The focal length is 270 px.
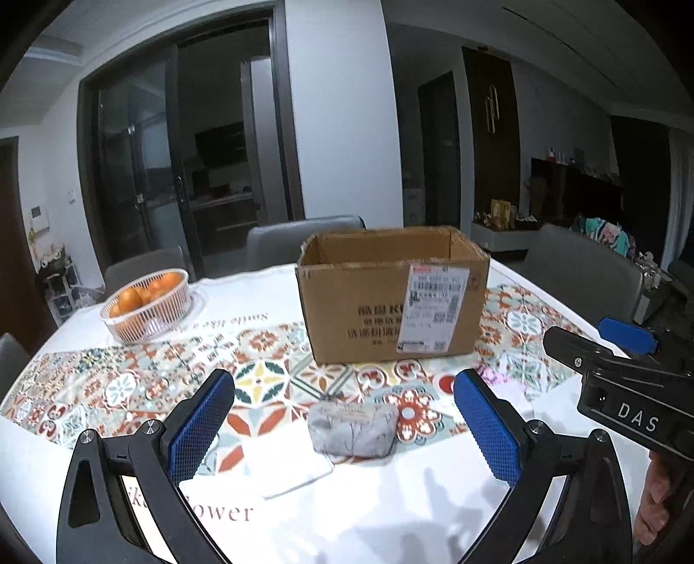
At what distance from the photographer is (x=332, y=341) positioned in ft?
1.146

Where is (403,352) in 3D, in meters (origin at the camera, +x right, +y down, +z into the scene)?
(0.082, 0.079, 0.354)

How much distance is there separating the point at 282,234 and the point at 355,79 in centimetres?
113.4

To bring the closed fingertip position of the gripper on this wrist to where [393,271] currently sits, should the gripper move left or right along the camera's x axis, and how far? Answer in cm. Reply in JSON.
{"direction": "right", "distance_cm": 5.6}

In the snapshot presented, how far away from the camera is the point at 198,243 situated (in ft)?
5.014

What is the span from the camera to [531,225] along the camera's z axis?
7.163 feet

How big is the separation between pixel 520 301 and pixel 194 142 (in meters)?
3.906

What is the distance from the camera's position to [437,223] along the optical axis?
335.4 cm

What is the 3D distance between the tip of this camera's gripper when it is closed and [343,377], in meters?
0.232

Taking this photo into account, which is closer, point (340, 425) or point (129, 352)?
point (340, 425)

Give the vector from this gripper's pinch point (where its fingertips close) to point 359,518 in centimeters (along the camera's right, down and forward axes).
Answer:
(1.4, 16.6, 4.8)

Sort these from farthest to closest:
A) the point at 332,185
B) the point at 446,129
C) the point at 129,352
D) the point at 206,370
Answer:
the point at 446,129 → the point at 332,185 → the point at 129,352 → the point at 206,370

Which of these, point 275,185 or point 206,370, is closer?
point 206,370

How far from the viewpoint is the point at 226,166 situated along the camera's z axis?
305.7cm

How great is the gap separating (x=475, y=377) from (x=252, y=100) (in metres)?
1.842

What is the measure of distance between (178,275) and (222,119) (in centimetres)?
330.8

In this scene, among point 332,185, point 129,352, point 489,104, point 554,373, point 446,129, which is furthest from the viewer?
point 446,129

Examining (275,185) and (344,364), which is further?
(275,185)

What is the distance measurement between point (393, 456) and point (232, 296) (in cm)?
51.8

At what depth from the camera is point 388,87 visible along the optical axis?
1.187 metres

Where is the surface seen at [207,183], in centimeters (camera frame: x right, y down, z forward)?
(-189.6, -155.9, 314.0)

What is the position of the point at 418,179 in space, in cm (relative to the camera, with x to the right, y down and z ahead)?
(105.7, -164.8, 344.7)

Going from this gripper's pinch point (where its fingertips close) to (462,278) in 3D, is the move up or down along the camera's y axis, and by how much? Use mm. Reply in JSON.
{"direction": "up", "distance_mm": 54}

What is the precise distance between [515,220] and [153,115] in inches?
124.33

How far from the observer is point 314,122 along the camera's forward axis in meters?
1.238

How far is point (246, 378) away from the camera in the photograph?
1.170 feet

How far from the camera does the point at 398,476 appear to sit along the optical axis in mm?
214
